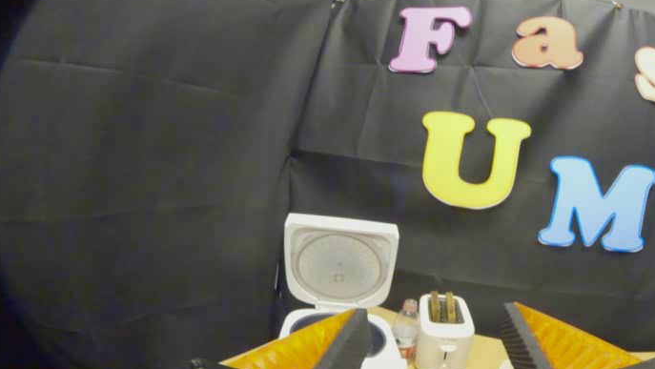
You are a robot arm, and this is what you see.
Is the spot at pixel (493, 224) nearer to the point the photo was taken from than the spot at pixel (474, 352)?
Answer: No.
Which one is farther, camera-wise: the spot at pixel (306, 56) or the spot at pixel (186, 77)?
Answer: It would be the spot at pixel (306, 56).
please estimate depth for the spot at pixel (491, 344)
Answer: Approximately 74.8 centimetres.
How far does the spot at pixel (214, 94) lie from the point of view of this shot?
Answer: Around 99.9 centimetres.
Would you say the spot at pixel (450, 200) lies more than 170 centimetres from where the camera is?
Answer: No.
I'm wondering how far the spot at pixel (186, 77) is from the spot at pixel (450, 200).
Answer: 100.6 centimetres
